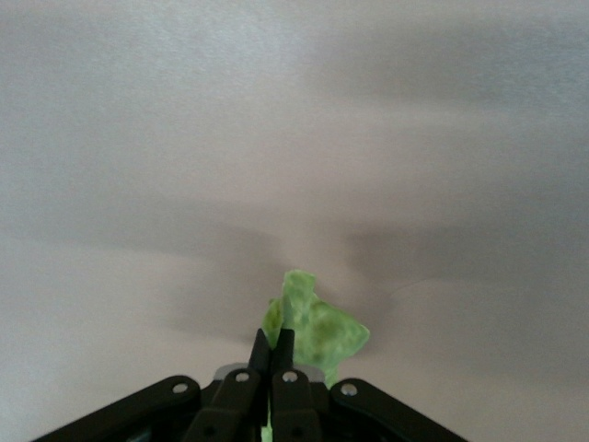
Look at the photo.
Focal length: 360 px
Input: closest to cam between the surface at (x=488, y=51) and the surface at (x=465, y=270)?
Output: surface at (x=488, y=51)
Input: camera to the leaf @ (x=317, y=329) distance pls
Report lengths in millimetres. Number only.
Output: 181
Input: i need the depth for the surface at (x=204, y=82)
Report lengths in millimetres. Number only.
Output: 197
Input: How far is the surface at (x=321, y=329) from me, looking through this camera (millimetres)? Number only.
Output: 181
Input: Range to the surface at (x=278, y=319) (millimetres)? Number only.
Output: 165
